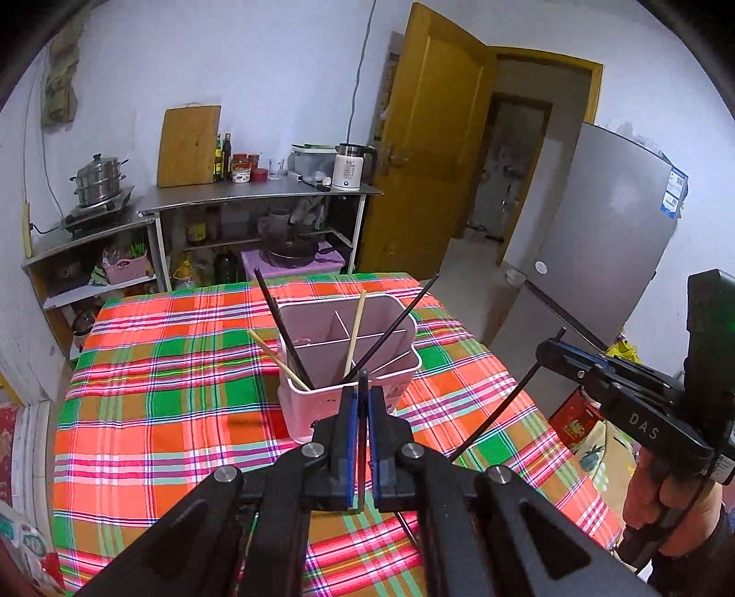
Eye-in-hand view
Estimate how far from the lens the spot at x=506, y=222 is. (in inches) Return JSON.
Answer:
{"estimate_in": 139.1}
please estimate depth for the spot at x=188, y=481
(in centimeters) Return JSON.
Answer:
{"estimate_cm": 23.3}
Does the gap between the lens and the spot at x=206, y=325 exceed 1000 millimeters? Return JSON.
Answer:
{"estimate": false}
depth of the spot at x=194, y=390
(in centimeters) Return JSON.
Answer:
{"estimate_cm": 32.6}
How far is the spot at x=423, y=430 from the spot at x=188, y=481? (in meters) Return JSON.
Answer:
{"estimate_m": 0.307}
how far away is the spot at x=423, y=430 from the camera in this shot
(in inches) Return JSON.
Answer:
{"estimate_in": 14.1}
